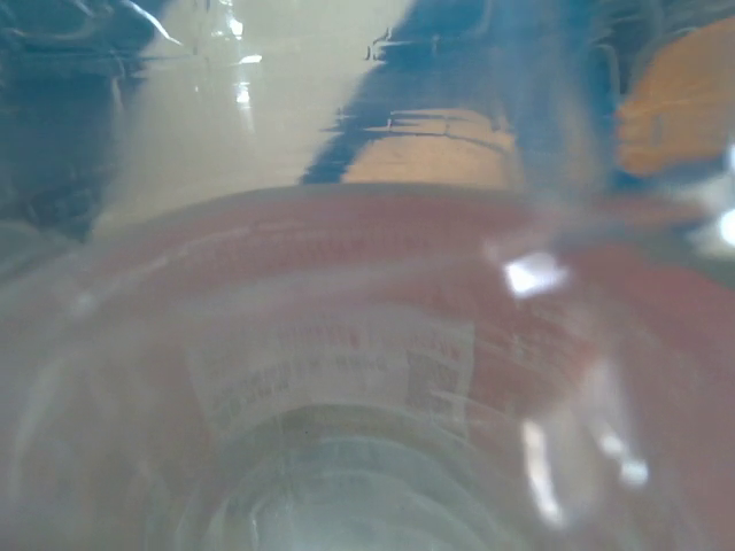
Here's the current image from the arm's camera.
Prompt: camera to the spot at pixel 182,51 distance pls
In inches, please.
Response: It's 10.6 inches away.

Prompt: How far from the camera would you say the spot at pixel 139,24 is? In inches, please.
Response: Looks like 10.1 inches.

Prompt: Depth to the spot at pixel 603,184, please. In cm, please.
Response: The camera is 39.3 centimetres from the spot at pixel 603,184.

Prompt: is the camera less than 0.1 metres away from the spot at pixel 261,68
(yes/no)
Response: no

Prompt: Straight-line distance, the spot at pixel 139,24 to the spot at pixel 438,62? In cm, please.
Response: About 18.9 centimetres, straight-line.

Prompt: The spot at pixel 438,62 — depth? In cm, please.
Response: 31.3 centimetres or so.

